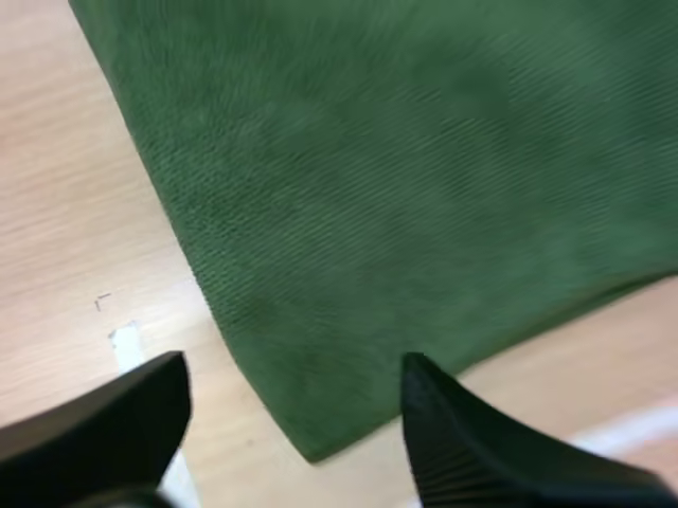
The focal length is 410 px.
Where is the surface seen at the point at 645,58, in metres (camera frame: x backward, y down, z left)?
(-0.173, -0.085, -0.129)

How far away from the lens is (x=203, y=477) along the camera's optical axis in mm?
174

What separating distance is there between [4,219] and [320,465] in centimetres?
16.8

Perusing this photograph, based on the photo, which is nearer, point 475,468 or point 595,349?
point 475,468

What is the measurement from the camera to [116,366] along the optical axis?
0.171 metres

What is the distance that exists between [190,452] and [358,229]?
0.119 m

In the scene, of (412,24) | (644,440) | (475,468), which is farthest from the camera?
(644,440)

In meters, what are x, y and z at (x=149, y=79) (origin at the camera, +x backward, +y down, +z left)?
(-0.161, -0.070, 0.077)

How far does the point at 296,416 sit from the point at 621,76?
0.199 meters

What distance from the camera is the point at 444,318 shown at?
0.558ft

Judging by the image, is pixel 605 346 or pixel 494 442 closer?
pixel 494 442

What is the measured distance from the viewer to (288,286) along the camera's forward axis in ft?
0.539

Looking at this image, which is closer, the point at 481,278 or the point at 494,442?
the point at 494,442

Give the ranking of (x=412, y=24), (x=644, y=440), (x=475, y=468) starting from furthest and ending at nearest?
1. (x=644, y=440)
2. (x=412, y=24)
3. (x=475, y=468)

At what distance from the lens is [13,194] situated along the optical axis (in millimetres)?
168

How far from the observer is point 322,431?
17.2 centimetres

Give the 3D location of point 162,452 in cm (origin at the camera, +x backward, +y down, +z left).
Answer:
(-10.3, 4.9, 4.6)

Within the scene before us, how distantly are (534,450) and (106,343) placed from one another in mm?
168

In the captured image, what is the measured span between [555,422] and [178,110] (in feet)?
0.675

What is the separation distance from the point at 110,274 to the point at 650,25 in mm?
251

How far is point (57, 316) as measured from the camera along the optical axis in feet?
0.557

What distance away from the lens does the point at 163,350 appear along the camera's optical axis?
0.172 meters

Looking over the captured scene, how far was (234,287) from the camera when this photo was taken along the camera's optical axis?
0.543ft
